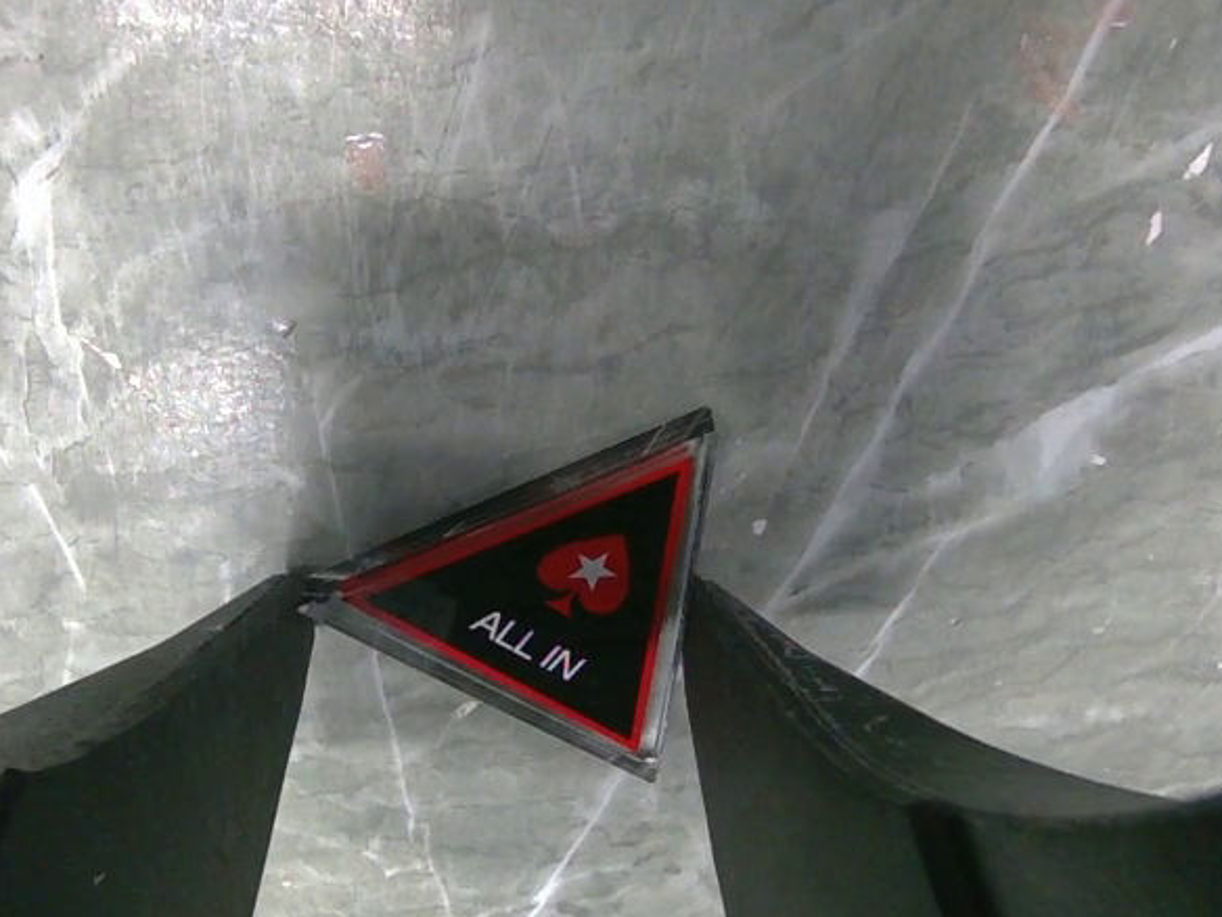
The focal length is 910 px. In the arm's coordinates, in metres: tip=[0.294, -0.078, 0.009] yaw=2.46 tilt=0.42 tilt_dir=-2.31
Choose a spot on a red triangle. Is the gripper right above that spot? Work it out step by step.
Red triangle: at (536, 599)
Where the gripper would land: (494, 595)
Gap right in the picture ~ 0.007 m
Gap up in the picture ~ 0.002 m
Picture right, in the arm's axes = (cos(yaw), sin(yaw)) = (cos(2.46), sin(2.46)) = (-0.777, 0.630)
Picture up, in the arm's axes = (-sin(yaw), cos(yaw)) = (-0.630, -0.777)
Move = gap right * picture right + gap up * picture up = 0.007 * (-0.777, 0.630) + 0.002 * (-0.630, -0.777) = (-0.007, 0.003) m
Target = tip + move = (0.294, -0.078) + (-0.007, 0.003) = (0.287, -0.075) m
Length of the move = sqrt((-0.007)**2 + 0.003**2) = 0.008 m
Lined up (within 0.02 m)? 0.008 < 0.02, so yes
